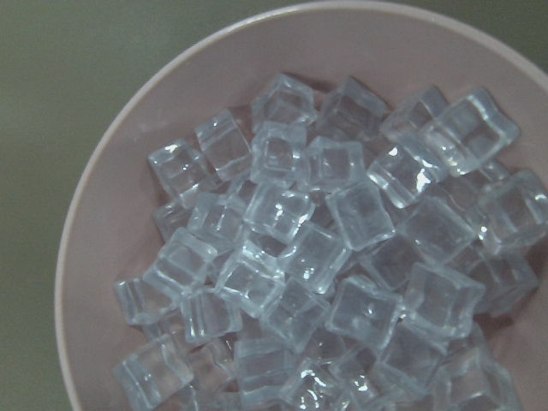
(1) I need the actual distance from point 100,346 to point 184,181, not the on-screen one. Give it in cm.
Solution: 8.1
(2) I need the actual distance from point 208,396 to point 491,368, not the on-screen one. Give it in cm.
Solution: 11.6
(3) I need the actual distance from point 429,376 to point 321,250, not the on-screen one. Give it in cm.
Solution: 6.5
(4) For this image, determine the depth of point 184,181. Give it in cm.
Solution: 18.7
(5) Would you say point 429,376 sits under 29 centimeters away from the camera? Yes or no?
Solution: yes
